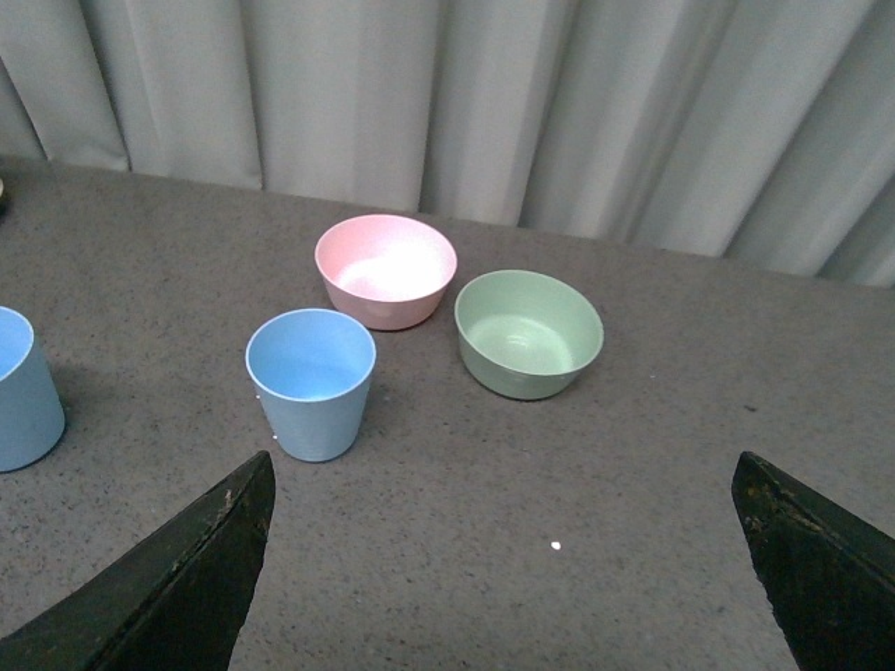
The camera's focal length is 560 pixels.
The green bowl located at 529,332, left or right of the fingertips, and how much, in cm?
That's 6.2 centimetres right.
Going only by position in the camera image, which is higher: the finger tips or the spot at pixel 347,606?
The finger tips are higher in the camera image.
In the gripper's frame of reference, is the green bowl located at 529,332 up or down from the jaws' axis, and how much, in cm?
It's 17.0 centimetres down.
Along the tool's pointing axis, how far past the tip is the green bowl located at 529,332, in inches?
14.1 inches along the approach axis.
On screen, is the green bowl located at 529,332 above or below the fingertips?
In the image, the green bowl located at 529,332 is above the fingertips.
